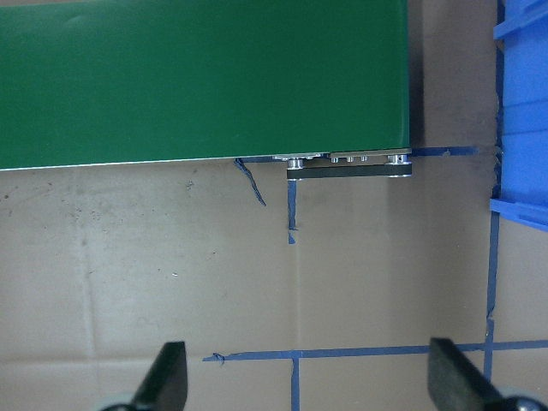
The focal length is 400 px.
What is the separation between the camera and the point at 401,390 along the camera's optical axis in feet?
1.595

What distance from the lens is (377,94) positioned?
375 millimetres

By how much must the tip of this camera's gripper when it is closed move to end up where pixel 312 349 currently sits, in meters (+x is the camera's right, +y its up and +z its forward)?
(0.030, -0.118, 0.320)

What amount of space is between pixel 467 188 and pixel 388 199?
3.59 inches

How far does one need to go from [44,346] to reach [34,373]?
0.127 feet

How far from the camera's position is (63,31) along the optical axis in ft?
1.201

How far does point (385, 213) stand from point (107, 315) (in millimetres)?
351

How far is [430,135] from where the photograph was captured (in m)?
0.446

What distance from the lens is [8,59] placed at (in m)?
0.370

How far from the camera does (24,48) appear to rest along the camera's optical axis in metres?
0.368

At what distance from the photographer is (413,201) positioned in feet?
1.497

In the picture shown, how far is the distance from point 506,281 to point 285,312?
0.265 m

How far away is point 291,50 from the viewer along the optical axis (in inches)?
14.55

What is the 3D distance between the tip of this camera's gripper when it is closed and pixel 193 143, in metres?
0.264

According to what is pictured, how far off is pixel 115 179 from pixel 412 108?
1.132 feet

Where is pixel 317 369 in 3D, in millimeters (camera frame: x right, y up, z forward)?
(46, -203, 482)

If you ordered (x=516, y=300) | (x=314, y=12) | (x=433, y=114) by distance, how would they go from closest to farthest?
(x=314, y=12), (x=433, y=114), (x=516, y=300)

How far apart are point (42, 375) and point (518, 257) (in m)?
0.592

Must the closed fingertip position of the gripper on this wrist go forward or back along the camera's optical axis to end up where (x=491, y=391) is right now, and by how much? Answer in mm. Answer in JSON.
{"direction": "back", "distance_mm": 48}

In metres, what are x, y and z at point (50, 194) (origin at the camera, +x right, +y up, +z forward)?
(-0.263, 0.009, 0.453)

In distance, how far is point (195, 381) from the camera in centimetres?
48.4

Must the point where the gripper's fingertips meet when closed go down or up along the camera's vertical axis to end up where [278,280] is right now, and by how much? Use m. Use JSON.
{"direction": "down", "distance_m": 0.032}

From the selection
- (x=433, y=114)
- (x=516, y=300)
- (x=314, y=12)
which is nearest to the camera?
(x=314, y=12)

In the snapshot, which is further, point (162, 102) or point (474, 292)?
point (474, 292)

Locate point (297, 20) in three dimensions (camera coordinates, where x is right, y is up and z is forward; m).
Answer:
(0.017, 0.168, 0.366)

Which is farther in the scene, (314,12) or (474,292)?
(474,292)
